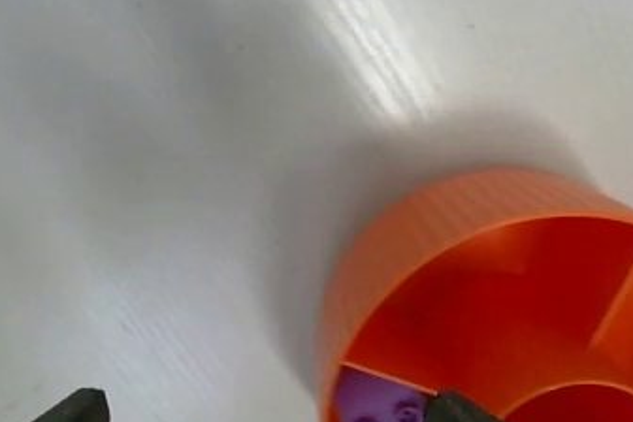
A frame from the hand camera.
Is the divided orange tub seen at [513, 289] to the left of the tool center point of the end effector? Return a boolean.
False
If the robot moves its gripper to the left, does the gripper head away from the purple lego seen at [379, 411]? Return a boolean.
True
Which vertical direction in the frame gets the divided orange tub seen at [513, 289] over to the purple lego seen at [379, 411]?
Down
